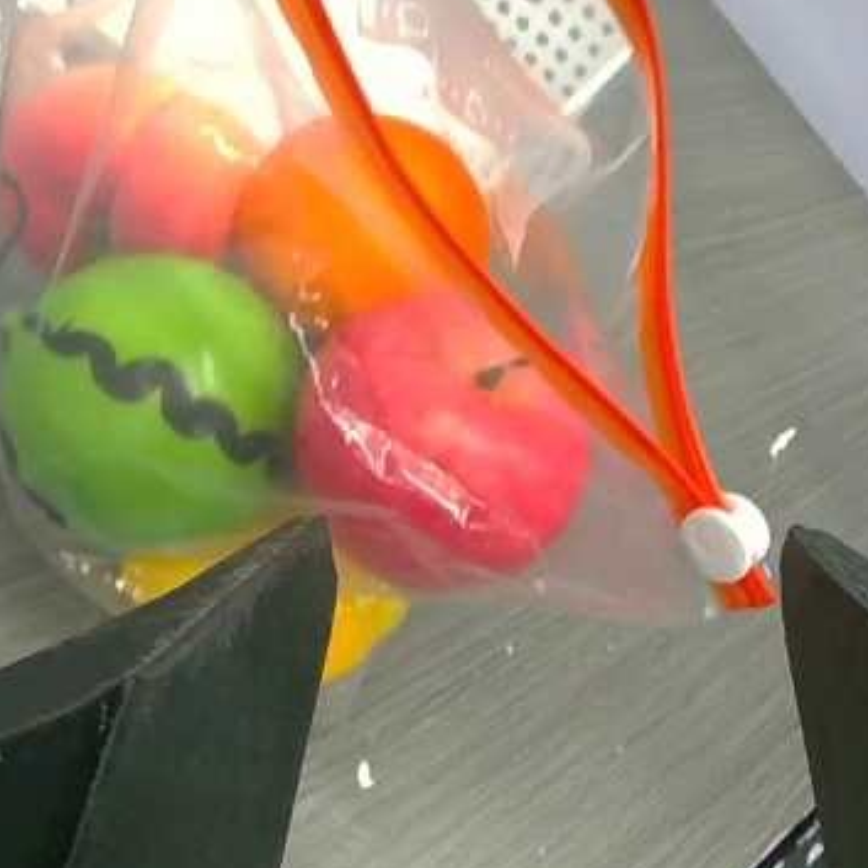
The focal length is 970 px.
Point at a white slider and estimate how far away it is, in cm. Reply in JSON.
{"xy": [729, 539], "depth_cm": 18.9}
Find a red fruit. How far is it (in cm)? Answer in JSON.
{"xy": [438, 453], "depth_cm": 23.2}
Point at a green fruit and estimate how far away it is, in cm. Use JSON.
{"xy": [151, 374], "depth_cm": 23.3}
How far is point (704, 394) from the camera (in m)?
0.536
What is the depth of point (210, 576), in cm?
12.0
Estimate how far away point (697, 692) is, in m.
0.427
